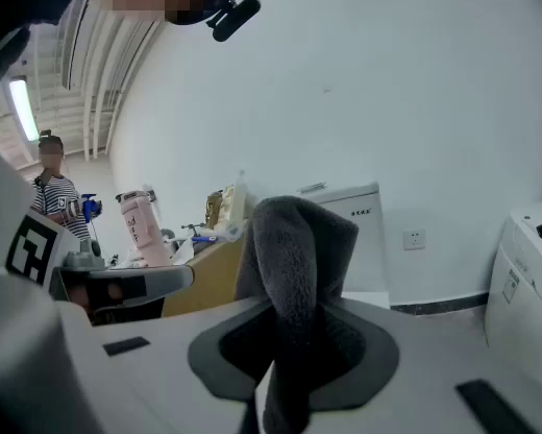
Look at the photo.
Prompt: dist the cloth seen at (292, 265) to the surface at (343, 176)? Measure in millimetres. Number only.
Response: 524

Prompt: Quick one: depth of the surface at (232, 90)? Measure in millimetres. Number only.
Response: 655

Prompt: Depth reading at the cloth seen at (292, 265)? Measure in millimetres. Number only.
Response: 89

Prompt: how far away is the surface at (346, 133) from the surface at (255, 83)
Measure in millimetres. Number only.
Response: 464

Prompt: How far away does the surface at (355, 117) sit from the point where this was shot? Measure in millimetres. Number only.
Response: 432

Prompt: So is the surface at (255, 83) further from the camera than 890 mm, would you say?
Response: No

